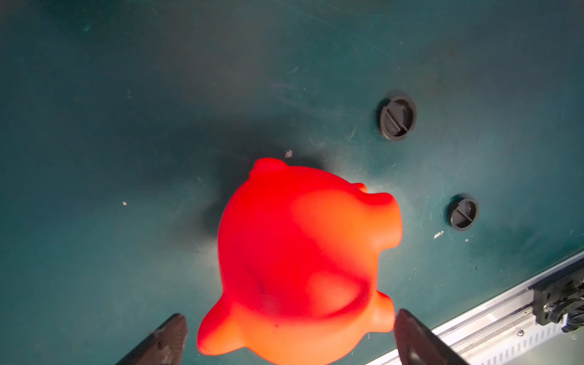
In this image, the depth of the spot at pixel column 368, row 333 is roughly 24.8 cm.
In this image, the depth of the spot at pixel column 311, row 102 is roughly 17.2 cm.
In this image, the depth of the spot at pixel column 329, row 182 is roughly 11.0 cm.
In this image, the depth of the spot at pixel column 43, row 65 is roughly 13.1 cm.
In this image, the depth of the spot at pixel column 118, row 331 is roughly 18.0 cm.
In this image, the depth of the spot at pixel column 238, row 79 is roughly 15.6 cm.
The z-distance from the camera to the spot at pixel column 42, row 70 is 13.1 cm.
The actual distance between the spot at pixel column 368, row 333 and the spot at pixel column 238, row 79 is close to 29.3 cm.
